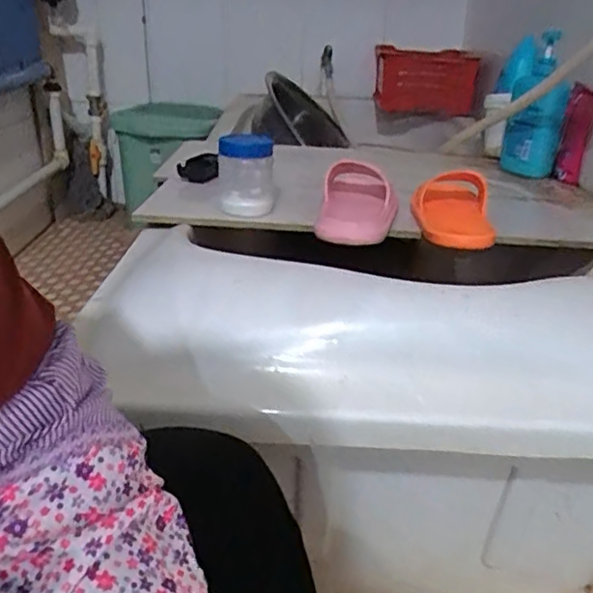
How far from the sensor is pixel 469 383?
1.633ft

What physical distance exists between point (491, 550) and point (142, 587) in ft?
1.719

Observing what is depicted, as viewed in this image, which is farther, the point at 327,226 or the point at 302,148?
the point at 302,148

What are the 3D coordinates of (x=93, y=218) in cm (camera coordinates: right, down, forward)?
(-61.4, -23.5, 188.1)

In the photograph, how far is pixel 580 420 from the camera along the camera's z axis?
49.1 centimetres

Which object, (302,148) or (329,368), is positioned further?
(302,148)

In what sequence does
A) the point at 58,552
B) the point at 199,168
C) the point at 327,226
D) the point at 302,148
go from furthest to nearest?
the point at 302,148
the point at 199,168
the point at 327,226
the point at 58,552

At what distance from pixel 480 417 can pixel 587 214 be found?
20.49 inches

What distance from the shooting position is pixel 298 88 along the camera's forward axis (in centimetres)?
175.9

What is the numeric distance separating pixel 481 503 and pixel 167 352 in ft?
1.188

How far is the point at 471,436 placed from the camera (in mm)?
489

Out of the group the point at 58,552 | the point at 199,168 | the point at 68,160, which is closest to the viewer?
the point at 58,552

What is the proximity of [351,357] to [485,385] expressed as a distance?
0.109 metres

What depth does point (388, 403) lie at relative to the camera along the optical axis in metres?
0.502

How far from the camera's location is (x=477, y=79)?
4.793ft

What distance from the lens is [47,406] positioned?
0.278 metres

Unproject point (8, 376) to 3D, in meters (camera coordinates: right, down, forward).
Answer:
(-0.119, 0.033, 0.256)

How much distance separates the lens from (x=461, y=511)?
651 mm

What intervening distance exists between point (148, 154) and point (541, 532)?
4.620ft

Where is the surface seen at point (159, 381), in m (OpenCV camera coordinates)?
(-0.118, 0.073, 0.537)

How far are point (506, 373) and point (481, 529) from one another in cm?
25.2

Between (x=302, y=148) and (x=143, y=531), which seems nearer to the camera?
(x=143, y=531)

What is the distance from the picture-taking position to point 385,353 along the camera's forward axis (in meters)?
0.516
